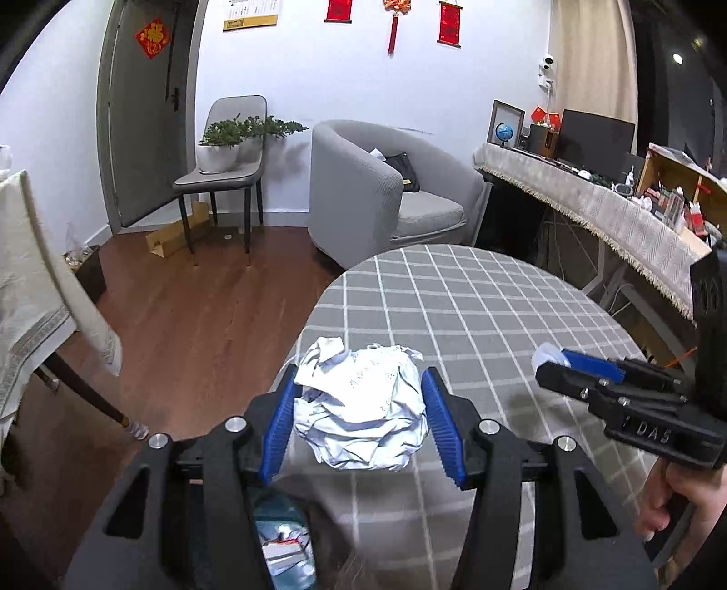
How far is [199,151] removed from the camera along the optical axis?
0.992 m

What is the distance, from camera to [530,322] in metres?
0.292

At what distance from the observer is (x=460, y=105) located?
4.176 ft

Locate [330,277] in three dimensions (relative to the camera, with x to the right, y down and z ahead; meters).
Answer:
(-0.140, -0.106, 1.252)

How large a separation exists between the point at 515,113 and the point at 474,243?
3.074ft

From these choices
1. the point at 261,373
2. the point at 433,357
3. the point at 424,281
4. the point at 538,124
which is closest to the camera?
the point at 433,357

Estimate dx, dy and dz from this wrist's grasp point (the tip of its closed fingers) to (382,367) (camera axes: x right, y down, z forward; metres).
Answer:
(0.009, -0.008, -0.023)

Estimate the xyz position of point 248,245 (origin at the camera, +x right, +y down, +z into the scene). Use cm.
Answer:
(-53.3, -26.0, 122.8)

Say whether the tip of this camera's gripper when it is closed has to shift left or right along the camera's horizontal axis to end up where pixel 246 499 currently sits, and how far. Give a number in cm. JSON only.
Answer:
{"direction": "left", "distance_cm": 2.7}

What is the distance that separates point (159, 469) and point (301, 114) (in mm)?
1632

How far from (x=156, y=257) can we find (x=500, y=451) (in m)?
1.700

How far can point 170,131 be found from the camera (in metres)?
1.682

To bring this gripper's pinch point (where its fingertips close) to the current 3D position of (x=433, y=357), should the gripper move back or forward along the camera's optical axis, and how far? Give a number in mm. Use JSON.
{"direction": "forward", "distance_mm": 106}

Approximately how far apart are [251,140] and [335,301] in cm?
130.7

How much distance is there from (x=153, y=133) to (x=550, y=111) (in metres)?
2.983

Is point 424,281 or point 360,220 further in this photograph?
point 360,220

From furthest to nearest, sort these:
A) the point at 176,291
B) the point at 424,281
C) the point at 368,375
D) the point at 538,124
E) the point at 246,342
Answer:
the point at 538,124 > the point at 176,291 > the point at 246,342 > the point at 424,281 > the point at 368,375

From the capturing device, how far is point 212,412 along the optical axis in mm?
667

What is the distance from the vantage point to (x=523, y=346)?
0.259m

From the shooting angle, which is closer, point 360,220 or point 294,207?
point 360,220

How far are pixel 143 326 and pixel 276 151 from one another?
44.92 inches

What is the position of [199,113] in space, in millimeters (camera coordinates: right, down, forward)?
(-934, -1082, 1135)

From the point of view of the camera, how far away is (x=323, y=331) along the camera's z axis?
0.811 feet

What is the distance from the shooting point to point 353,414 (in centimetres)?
9.4

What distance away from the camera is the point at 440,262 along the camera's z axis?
378 mm

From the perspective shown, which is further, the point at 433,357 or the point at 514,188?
the point at 514,188

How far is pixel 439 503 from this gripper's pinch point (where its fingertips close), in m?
0.103
